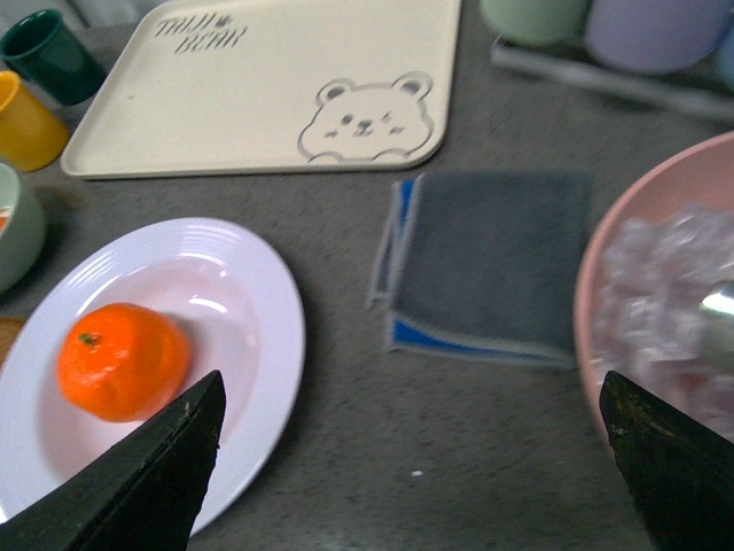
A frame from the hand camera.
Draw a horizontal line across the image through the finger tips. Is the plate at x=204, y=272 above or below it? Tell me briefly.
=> In the image, the plate at x=204, y=272 is above the finger tips.
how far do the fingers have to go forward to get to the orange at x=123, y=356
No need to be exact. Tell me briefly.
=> Close to 13 cm.
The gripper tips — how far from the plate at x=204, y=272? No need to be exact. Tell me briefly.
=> 27 cm away.
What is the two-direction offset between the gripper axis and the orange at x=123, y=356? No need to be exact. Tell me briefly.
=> Move 15 cm to the left and 10 cm down.
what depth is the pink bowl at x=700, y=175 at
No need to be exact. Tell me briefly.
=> Roughly 21 cm.
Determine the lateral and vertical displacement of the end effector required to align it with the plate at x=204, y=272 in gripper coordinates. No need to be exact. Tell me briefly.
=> Shift 13 cm to the left and 9 cm down.
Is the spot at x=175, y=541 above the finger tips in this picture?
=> No.
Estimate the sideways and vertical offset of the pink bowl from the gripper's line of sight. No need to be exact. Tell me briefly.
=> Shift it 14 cm to the right and 1 cm up.
